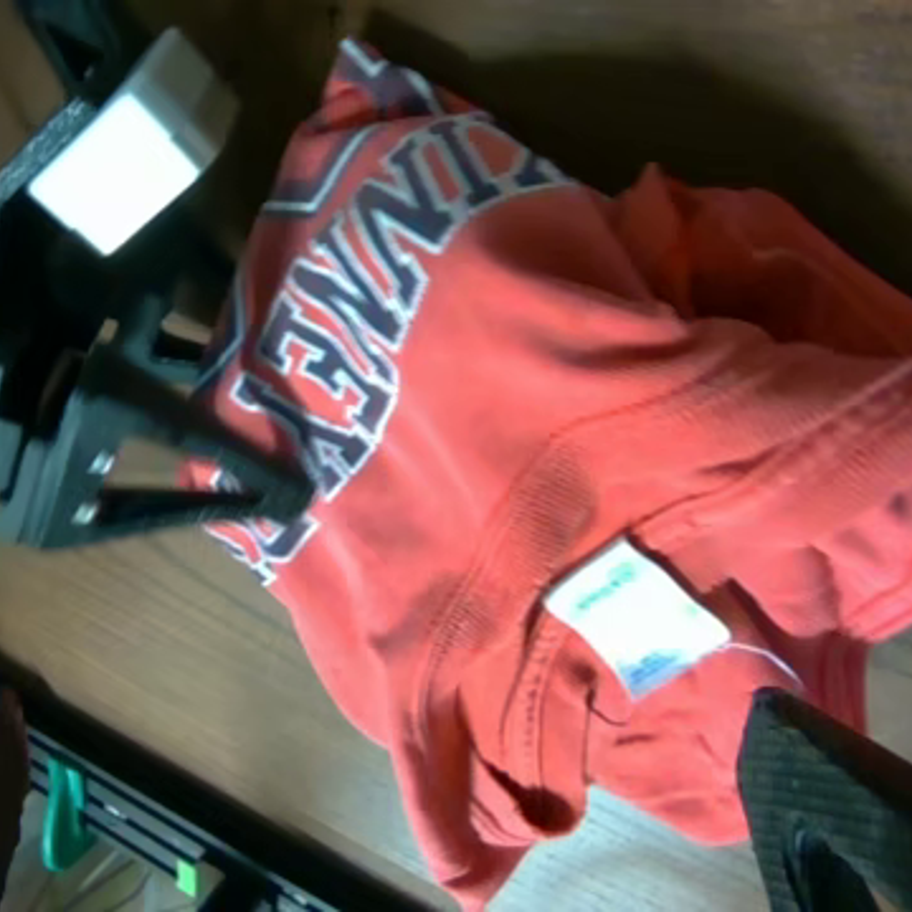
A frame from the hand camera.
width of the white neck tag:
3.5 cm
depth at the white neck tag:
19.8 cm
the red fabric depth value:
17.6 cm
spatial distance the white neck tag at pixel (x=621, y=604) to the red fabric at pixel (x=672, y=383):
5.6 cm
